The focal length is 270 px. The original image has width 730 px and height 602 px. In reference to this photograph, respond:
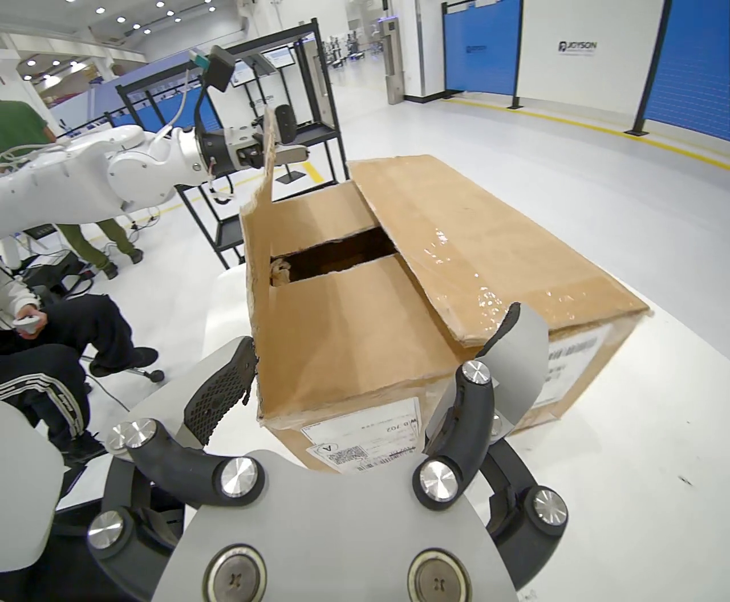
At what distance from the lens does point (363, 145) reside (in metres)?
3.038

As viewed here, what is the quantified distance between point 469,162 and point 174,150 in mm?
2379

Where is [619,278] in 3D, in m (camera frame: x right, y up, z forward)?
(1.196, 0.079, 1.080)

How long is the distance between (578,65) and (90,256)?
449.2 centimetres

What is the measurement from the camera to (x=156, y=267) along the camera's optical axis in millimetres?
2154

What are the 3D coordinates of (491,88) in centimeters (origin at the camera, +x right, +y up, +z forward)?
(183.9, 256.0, 314.2)

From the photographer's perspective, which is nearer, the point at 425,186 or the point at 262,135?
the point at 425,186

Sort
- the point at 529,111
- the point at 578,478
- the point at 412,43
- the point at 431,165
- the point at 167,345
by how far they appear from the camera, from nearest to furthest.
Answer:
the point at 578,478 → the point at 431,165 → the point at 167,345 → the point at 529,111 → the point at 412,43

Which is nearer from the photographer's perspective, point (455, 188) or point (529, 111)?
point (455, 188)

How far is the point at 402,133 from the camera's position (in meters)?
3.055

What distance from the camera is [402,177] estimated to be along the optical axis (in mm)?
312

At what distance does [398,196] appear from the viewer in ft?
0.920

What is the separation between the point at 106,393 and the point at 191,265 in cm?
99.8

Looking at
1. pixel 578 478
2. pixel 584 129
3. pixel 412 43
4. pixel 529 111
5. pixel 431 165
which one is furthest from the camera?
pixel 412 43

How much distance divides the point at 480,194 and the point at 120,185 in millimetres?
465

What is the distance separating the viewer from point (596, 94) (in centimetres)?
214.8

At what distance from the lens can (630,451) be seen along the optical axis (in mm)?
220

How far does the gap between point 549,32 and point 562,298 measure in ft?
12.252

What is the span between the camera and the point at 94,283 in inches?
86.95

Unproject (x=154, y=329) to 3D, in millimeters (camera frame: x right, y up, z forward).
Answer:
(-1114, -193, 1637)

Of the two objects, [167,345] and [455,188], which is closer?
[455,188]

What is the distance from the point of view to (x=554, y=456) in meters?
0.235

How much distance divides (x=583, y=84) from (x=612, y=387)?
3.413 metres
